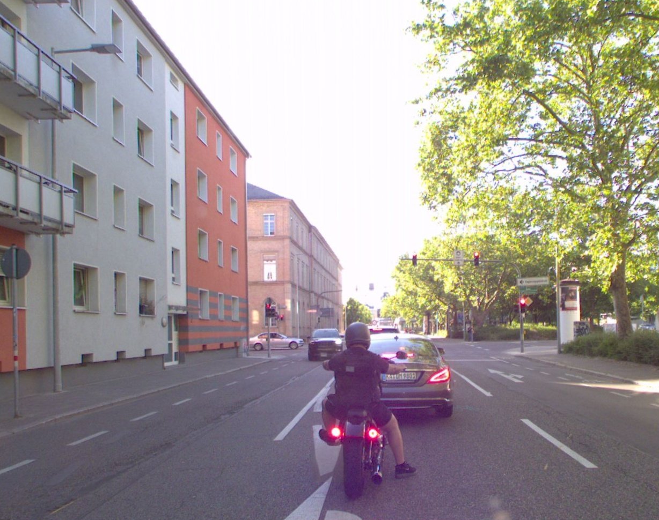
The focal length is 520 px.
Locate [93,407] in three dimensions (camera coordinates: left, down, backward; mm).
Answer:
(4988, 3155, -11377)

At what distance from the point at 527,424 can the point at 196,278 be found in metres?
18.8

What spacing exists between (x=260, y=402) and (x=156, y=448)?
14.2 ft

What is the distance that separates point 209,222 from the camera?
26369 mm

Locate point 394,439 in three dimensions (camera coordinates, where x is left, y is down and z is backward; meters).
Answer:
(-0.68, 1.83, -5.14)

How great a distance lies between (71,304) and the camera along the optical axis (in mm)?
14758

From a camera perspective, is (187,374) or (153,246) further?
(153,246)

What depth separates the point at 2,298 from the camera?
1305cm

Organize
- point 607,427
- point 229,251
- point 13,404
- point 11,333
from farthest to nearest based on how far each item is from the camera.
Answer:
point 229,251 > point 11,333 > point 13,404 > point 607,427

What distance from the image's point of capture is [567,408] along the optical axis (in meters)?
8.97

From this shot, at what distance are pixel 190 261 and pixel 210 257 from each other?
8.71 feet

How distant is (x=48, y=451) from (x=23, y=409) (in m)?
4.28

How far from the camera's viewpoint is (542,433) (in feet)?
22.6

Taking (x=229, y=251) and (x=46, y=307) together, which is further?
(x=229, y=251)

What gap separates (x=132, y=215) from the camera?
1862 cm

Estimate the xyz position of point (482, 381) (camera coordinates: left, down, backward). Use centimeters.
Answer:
(-431, 336, -1392)

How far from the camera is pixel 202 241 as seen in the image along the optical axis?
25.9 m

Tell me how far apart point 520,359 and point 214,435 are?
1989 cm

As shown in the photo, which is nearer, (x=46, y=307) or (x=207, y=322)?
(x=46, y=307)

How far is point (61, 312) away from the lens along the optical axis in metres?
14.3

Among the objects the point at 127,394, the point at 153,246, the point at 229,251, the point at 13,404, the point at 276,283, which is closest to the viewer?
the point at 13,404

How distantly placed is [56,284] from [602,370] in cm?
1635

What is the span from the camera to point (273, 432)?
7.67 m
